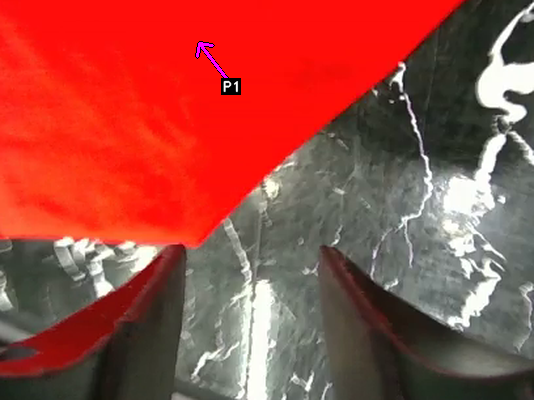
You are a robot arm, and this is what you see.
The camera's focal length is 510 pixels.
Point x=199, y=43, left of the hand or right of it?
left
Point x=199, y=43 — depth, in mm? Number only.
185
